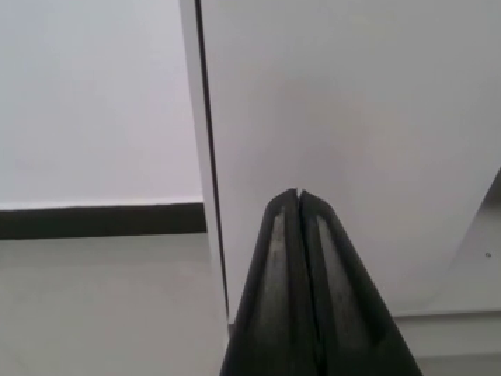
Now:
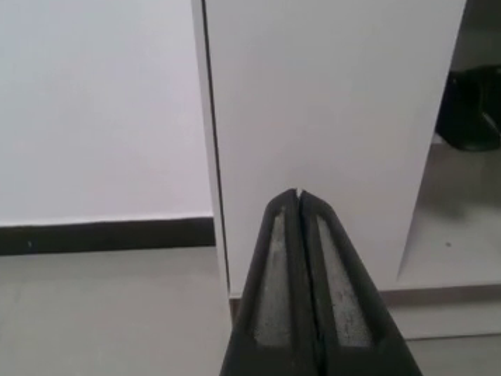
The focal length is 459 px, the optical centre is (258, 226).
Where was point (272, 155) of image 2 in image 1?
[286, 173]
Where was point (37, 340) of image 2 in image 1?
[4, 348]
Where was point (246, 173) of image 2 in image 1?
[249, 194]
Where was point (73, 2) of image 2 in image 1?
out of view
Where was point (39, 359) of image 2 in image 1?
[7, 373]
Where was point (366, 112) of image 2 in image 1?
[422, 123]
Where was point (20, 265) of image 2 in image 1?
out of view
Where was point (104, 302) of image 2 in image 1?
[82, 302]
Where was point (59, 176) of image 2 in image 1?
[22, 155]
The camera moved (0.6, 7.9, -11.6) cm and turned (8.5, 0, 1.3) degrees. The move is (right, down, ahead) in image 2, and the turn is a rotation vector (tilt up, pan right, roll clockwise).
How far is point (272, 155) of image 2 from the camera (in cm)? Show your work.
Same point in image 1: (286, 173)
Lens distortion: small
Corrected for the turn = (286, 173) rotated by (-8.5, 0, -1.3) degrees = (285, 241)
Shift in y = 241 − 155 = 86 px
Pixels from centre = 241 − 226 = 15 px
Depth = (focal length × move down − pixels from centre × move ahead) / shift = (459 × 7.9 − 15 × (-11.6)) / 86 = (3626.1 − (-174)) / 86 = 3800.1 / 86 = 44.2 cm
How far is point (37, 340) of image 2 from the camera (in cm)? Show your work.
Same point in image 1: (4, 348)
Lens distortion: small
Corrected for the turn = (4, 348) rotated by (-8.5, 0, -1.3) degrees = (-6, 431)
Shift in y = 431 − 340 = 91 px
Pixels from centre = 431 − 226 = 205 px
Depth = (focal length × move down − pixels from centre × move ahead) / shift = (459 × 7.9 − 205 × (-11.6)) / 91 = (3626.1 − (-2378)) / 91 = 6004.1 / 91 = 66.0 cm
